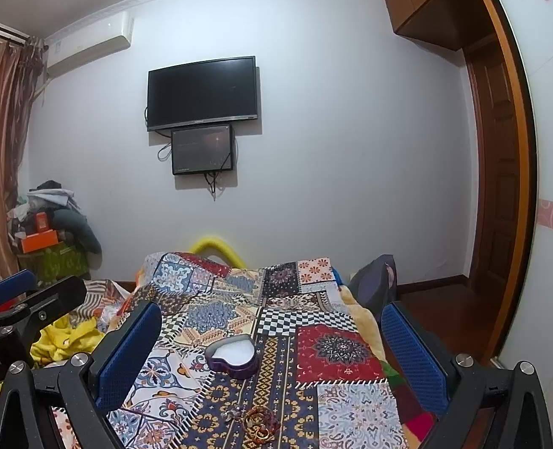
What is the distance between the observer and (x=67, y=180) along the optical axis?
1538 mm

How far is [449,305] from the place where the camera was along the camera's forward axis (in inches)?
62.30

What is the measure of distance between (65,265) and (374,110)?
2.37m

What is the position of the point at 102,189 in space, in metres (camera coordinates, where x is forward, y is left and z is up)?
(1.582, 1.254, 0.260)

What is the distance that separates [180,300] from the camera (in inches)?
29.35

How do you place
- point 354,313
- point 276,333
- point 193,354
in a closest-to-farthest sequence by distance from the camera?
1. point 193,354
2. point 276,333
3. point 354,313

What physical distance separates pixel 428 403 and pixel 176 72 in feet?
6.04

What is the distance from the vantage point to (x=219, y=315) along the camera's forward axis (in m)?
0.59

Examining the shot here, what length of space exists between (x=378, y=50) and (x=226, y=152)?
1.33 metres

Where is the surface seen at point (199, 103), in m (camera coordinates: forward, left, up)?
(1.457, 0.471, 0.759)

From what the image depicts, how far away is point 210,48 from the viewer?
4.742 feet

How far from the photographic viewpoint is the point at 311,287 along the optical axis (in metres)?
0.90

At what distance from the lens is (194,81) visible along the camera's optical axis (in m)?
1.43

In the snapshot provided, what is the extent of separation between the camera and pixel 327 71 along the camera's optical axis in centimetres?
150.8

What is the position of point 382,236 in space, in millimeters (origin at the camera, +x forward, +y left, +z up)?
(1739, -748, -83)

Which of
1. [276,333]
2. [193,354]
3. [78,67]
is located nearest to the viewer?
[193,354]

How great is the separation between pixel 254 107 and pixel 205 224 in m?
0.81

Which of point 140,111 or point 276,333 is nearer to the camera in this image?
point 276,333

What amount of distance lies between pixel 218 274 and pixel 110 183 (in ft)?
4.00

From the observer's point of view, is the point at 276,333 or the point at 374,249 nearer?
the point at 276,333

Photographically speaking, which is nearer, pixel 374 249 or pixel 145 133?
pixel 145 133

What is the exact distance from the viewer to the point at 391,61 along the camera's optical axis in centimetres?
149.9

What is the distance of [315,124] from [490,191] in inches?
55.73
